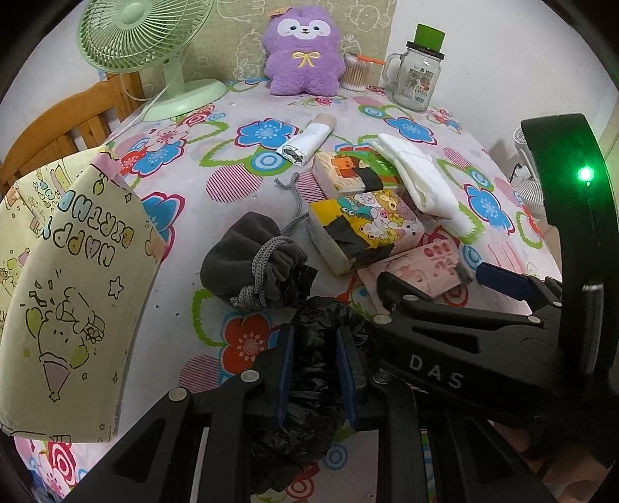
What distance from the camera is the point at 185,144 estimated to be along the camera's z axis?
23.6cm

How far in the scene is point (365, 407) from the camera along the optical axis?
2.63 inches

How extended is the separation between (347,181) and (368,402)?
0.154m

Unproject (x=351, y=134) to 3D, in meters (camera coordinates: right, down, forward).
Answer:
(0.050, -0.172, 0.264)

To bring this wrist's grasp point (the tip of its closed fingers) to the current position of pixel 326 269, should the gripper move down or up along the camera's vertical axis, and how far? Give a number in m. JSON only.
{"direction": "up", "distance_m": 0.035}

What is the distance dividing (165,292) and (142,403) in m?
0.080

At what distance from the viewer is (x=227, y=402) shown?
63mm

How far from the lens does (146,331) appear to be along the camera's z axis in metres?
0.128

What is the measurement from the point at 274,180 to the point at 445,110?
0.491m

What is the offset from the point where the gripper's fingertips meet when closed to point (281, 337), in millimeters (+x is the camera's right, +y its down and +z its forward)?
(-14, -4, -27)

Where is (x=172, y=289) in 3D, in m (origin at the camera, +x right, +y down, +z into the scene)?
(-0.097, 0.013, 0.145)

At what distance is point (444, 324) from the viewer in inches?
3.31

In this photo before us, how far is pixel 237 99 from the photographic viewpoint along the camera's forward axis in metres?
0.313

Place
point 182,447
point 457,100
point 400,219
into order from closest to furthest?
1. point 182,447
2. point 400,219
3. point 457,100

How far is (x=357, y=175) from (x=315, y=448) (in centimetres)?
18.7

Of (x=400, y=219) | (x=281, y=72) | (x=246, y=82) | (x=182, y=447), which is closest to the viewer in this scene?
(x=182, y=447)

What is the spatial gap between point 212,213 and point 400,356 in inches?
6.80

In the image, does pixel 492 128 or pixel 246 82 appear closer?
pixel 246 82

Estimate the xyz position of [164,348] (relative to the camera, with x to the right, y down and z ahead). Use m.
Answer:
(-0.094, 0.050, 0.125)

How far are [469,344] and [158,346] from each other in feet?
0.543

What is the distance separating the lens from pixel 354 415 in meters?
0.065

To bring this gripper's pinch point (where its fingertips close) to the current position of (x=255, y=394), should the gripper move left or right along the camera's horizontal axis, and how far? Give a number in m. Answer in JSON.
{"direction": "left", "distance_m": 0.019}

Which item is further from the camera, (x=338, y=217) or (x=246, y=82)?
(x=246, y=82)

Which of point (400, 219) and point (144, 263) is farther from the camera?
point (400, 219)

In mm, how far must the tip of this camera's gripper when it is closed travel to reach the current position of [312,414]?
50

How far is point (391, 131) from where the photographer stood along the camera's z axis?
0.923 feet

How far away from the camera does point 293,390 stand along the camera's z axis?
0.096 meters
